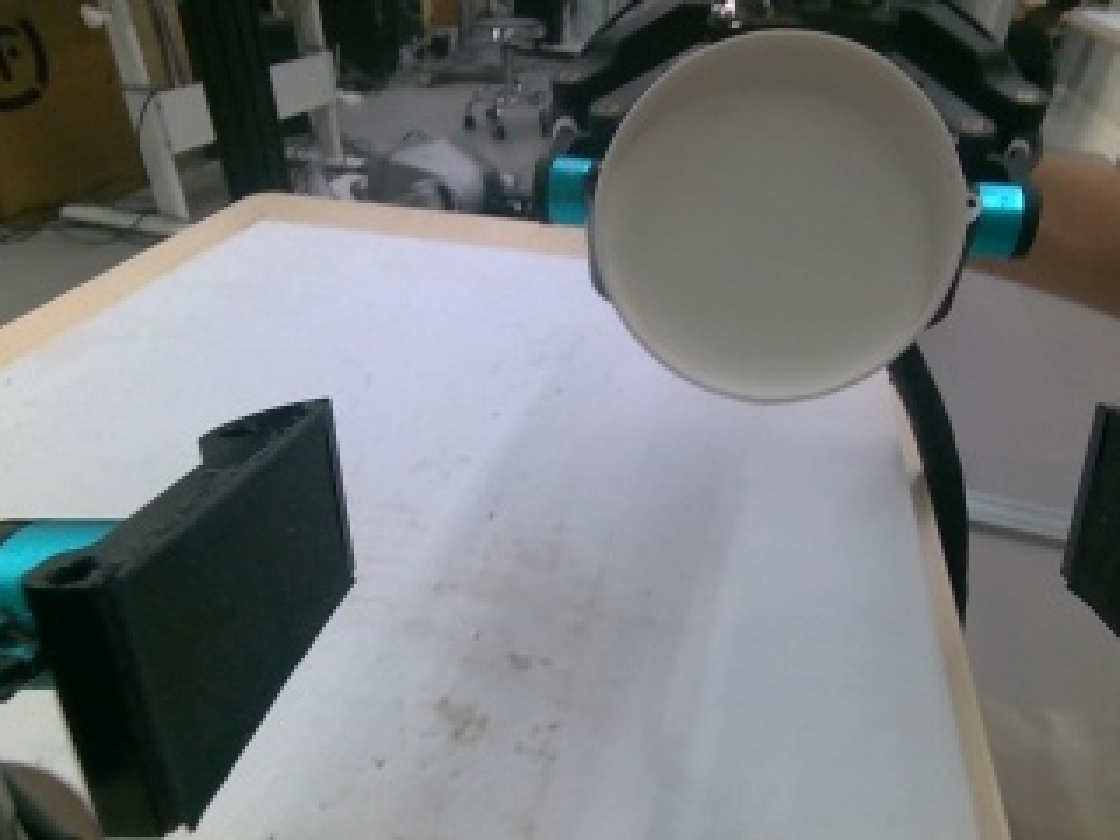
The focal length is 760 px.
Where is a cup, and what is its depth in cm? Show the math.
Location: (778, 211)
Edge pixels: (632, 335), (923, 94)
Apparent span = sqrt((923 - 632)^2 + (335 - 94)^2) = 378 px
True span: about 5.2 cm
Distance from the camera = focal length * true span / apparent span = 760 * 5.2 / 378 = 10.5 cm
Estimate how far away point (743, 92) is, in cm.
10.5
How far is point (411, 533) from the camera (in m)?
0.336
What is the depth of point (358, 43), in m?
3.407
